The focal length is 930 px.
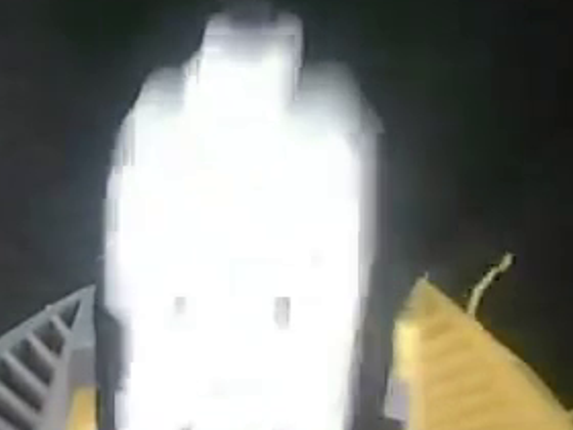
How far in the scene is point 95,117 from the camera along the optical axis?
119 millimetres

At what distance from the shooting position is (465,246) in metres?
0.135

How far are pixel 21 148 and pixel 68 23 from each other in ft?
0.061

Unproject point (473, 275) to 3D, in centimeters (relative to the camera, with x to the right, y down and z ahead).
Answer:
(2.7, 0.9, 13.8)

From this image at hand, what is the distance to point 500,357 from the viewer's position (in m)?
0.110

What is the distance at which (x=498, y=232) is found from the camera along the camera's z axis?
0.135 m

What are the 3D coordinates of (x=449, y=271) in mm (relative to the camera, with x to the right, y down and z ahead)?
(23, 8, 137)

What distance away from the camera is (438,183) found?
0.129 meters

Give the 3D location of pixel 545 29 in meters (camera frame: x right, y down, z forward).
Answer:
(0.032, -0.023, 0.119)

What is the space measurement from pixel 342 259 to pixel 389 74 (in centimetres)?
3.0

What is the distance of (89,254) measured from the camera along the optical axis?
12.9 cm

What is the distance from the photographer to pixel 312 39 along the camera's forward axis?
0.117 metres

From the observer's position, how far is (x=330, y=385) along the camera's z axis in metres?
0.110

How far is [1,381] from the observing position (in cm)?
10.4

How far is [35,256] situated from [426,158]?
0.056 meters

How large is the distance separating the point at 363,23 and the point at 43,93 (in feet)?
0.135
